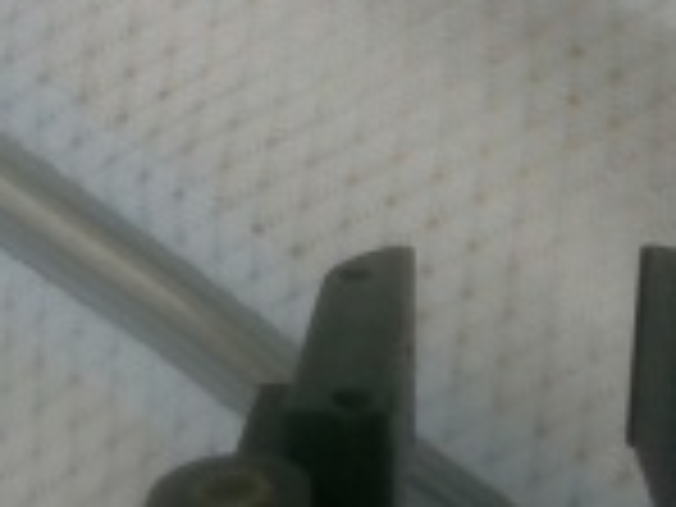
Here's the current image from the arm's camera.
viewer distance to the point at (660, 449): 9.0 centimeters
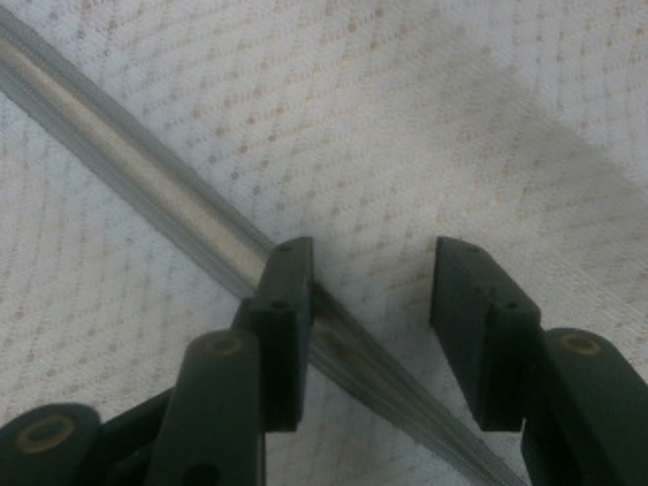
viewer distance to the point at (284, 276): 7.9 centimeters
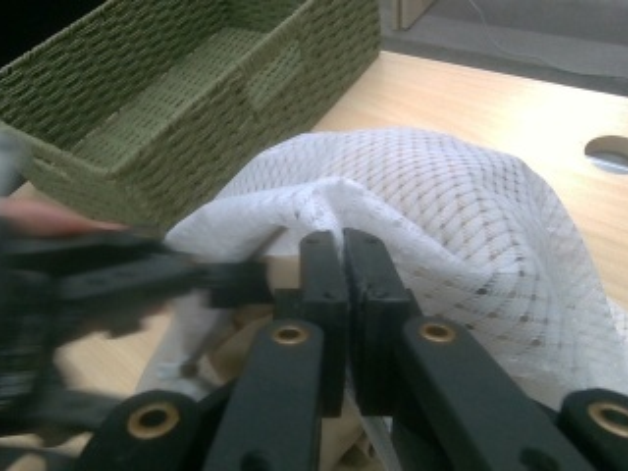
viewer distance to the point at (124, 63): 52.8 centimeters
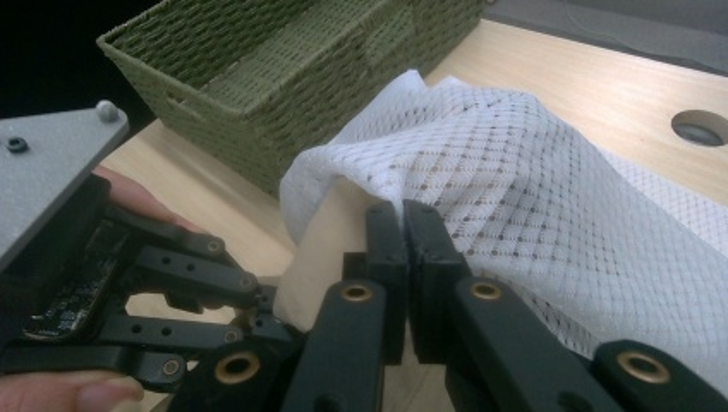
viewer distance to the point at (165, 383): 13.2 centimeters
